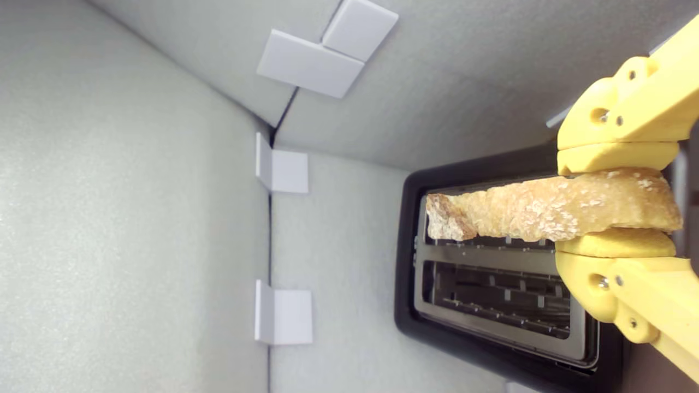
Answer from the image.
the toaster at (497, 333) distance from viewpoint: 423 mm
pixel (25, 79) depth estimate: 368 mm
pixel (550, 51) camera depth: 528 mm
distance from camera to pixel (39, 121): 366 mm
